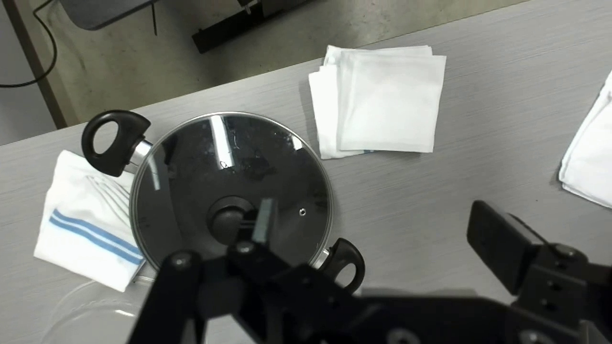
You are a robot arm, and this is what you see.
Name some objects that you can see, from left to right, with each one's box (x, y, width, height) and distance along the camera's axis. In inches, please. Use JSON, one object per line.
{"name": "folded white cloth", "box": [34, 150, 110, 142], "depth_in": 19.8}
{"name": "clear glass bowl", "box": [42, 277, 111, 67], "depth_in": 19.4}
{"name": "black pot with lid", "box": [82, 110, 283, 182], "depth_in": 16.4}
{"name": "folded white cloth", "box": [309, 45, 123, 115], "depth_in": 19.5}
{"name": "folded white cloth", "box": [337, 53, 109, 99], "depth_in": 19.9}
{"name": "folded white cloth", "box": [559, 73, 53, 135], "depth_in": 22.2}

